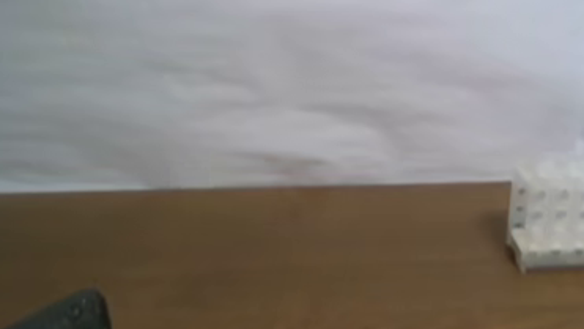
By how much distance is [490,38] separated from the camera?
1.857 feet

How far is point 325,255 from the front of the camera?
0.52 meters

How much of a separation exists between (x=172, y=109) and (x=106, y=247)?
7.11 inches

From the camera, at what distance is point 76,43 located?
2.049 ft

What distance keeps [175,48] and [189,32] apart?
26 mm

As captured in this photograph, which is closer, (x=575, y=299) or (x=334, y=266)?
(x=575, y=299)

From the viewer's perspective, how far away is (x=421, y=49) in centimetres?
58.1

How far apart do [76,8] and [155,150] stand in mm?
189

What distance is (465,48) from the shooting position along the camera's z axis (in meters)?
0.57

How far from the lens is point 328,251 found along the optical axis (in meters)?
0.53

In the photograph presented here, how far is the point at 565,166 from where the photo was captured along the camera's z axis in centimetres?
45.4

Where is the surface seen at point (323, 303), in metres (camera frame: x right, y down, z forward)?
(0.029, 0.121, 0.454)

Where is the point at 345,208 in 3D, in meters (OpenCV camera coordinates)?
(0.065, 0.052, 0.603)

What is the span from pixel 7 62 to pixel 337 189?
42.5 cm

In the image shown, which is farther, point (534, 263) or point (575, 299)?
point (534, 263)

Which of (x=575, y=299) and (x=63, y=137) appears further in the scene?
(x=63, y=137)

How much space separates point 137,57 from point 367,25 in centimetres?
27.5

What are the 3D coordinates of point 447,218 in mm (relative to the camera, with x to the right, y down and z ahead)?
(177, 61, 565)

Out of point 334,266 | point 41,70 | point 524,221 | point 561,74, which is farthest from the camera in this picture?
point 41,70

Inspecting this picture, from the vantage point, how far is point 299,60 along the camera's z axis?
1.978 feet

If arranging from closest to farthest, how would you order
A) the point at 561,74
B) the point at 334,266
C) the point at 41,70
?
the point at 334,266
the point at 561,74
the point at 41,70

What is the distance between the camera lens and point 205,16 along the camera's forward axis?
593 mm

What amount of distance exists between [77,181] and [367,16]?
431 mm
